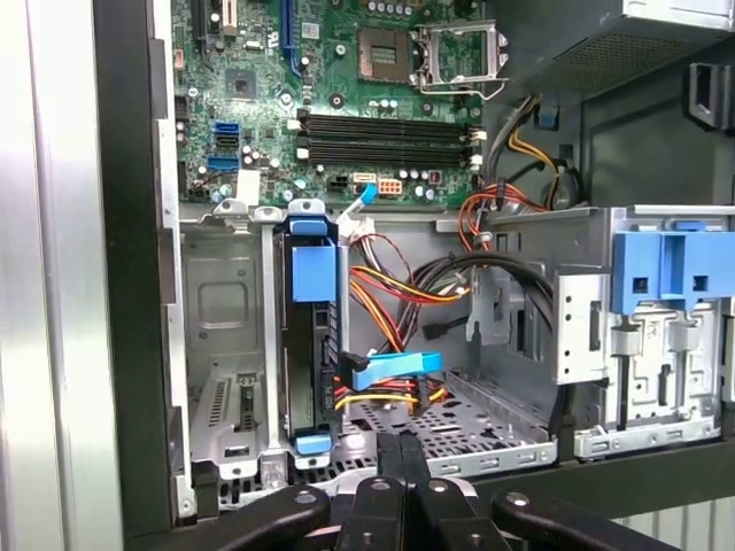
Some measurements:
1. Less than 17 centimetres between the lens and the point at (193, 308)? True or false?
false
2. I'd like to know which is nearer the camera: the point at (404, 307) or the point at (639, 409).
the point at (639, 409)
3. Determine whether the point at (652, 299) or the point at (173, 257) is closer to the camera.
the point at (173, 257)
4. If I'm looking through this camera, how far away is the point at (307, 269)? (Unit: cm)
21.4 centimetres
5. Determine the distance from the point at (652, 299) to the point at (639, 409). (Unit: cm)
6.7 centimetres
